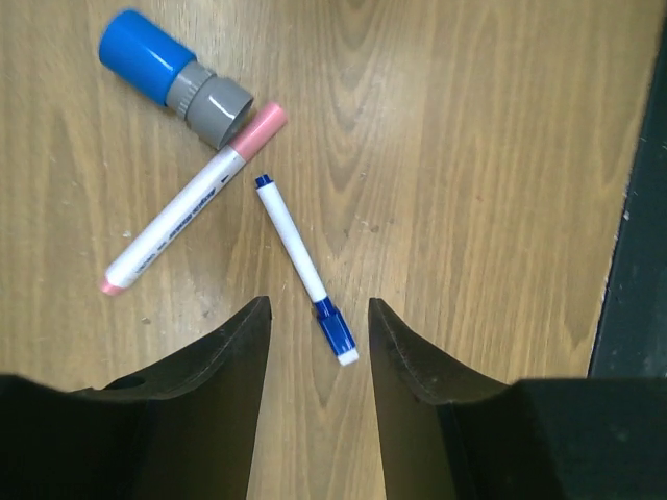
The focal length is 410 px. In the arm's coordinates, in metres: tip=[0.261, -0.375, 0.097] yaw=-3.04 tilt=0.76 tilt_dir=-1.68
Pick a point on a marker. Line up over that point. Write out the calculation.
Marker: at (329, 318)
Going straight down, the gripper lands at: (299, 273)
Offset right in the image ≈ 0.016 m
Offset up in the image ≈ -0.025 m
Image right, in the arm's axes = (cos(yaw), sin(yaw)) = (cos(-3.04), sin(-3.04)) = (-0.995, -0.101)
Image up, in the arm's axes = (-sin(yaw), cos(yaw)) = (0.101, -0.995)
Move = offset right × image right + offset up × image up = 0.016 × (-0.995, -0.101) + (-0.025) × (0.101, -0.995) = (-0.018, 0.023) m
New position = tip + move = (0.261, -0.375) + (-0.018, 0.023) = (0.243, -0.352) m
Length of the move = √((-0.018)² + 0.023²) = 0.029 m
Lined up before moving (within 0.02 m)? 0.029 ≥ 0.02, so no
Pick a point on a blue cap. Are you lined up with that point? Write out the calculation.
Blue cap: at (138, 51)
Going straight down, the gripper lands at: (299, 273)
Offset right in the image ≈ -0.067 m
Offset up in the image ≈ 0.098 m
Image right, in the arm's axes = (cos(yaw), sin(yaw)) = (cos(-3.04), sin(-3.04)) = (-0.995, -0.101)
Image up, in the arm's axes = (-sin(yaw), cos(yaw)) = (0.101, -0.995)
Move = offset right × image right + offset up × image up = -0.067 × (-0.995, -0.101) + 0.098 × (0.101, -0.995) = (0.077, -0.091) m
New position = tip + move = (0.261, -0.375) + (0.077, -0.091) = (0.338, -0.466) m
Length of the move = √(0.077² + (-0.091)²) = 0.119 m
Lined up (within 0.02 m)? 0.119 ≥ 0.02, so no
